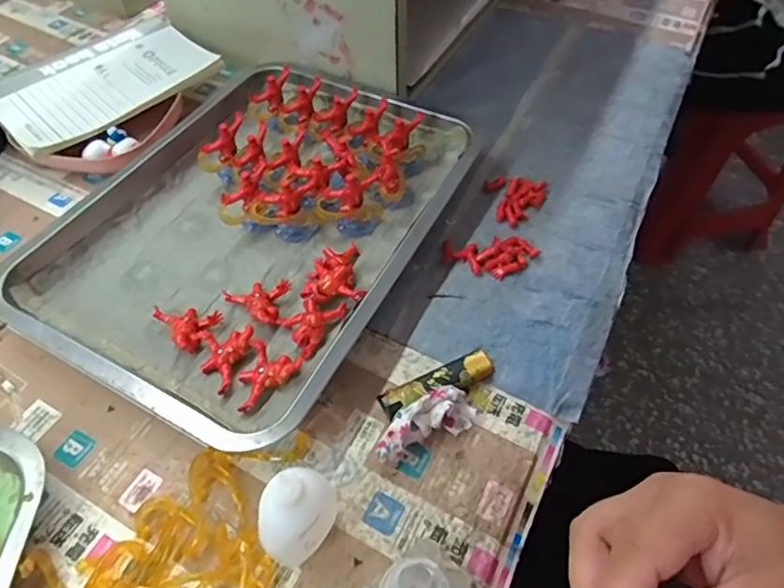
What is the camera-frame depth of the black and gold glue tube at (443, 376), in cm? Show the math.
Opposite edges: (383, 411), (493, 362)
Physical size parallel to the image plane ≈ 8.1 cm
Size in the image = √((493 − 383)² + (411 − 362)²) = 120 px
Focal length ≈ 550 px
Distance from the camera = focal length × physical size ÷ size in the image = 550 × 8.1 ÷ 120 = 37.1 cm
